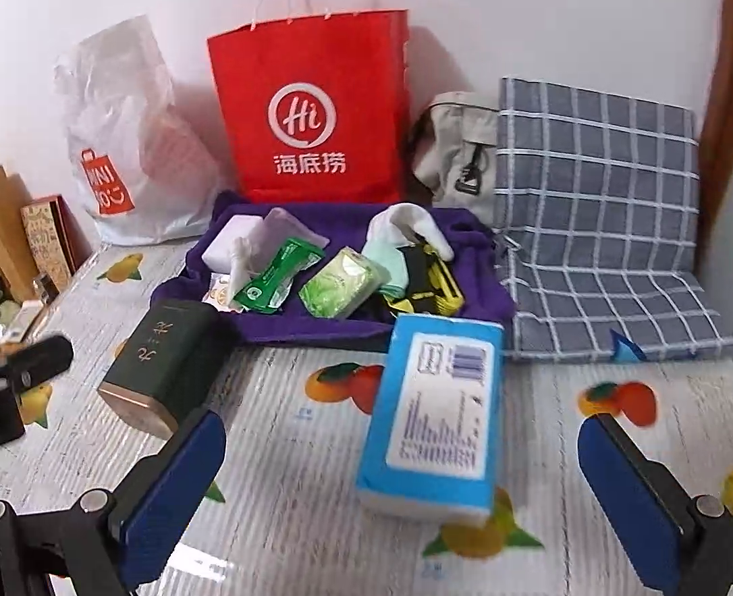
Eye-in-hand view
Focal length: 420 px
> Tell me the distance between the camera and the surface at column 225, row 589. I need it in centimetres. Number only.
24.0
> Estimate how far from the lens the surface at column 604, row 400 is. I need it in centimetres. Number only.
32.5
> Calculate the distance from the surface at column 225, row 589 to the surface at column 227, row 414. I need it in centimetres. Number only.
16.1
> Compute the norm of the vector from the surface at column 721, row 240 to the surface at column 604, row 400. I need it in centimetres. Number only.
43.1
